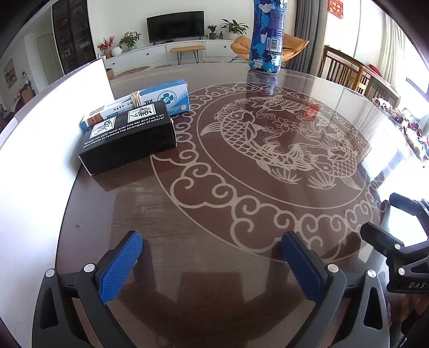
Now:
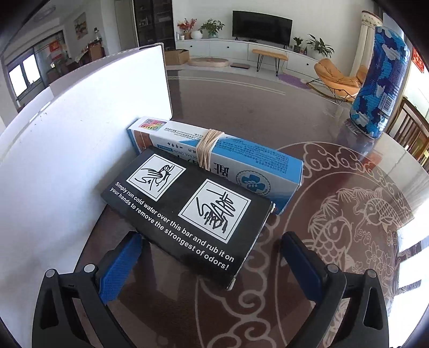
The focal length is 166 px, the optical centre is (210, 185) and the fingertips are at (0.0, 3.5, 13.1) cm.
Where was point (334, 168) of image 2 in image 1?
[231, 92]
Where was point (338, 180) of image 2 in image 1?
[236, 97]
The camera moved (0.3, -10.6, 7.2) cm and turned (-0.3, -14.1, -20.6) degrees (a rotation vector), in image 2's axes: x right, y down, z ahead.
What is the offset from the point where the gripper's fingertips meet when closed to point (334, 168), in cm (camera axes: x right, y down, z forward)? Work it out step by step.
Same point in image 1: (231, 92)
Lens distortion: too large to triangulate
Depth ≈ 15.3 cm
Right of the camera ≈ 14.4 cm
Down from the camera ≈ -2.0 cm
Offset = (right, down, depth) − fingertips = (14.4, -2.0, 15.3) − (0.0, 3.5, 13.1) = (14.4, -5.5, 2.2) cm
Would the fingertips close on that exact spot? no
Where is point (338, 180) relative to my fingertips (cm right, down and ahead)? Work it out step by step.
Same point in image 1: (236, 97)
Lens distortion: too large to triangulate
Depth ≈ 14.4 cm
Right of the camera ≈ 14.2 cm
Down from the camera ≈ -0.6 cm
Offset = (right, down, depth) − fingertips = (14.2, -0.6, 14.4) − (0.0, 3.5, 13.1) = (14.2, -4.1, 1.3) cm
Would the fingertips close on that exact spot? no
